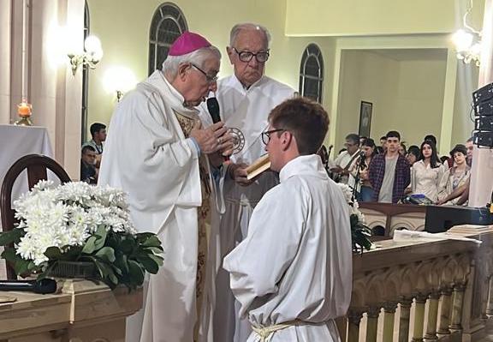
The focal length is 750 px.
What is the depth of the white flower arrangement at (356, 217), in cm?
346.7
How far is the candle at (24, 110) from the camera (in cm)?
625.0
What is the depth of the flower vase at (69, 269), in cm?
226.8
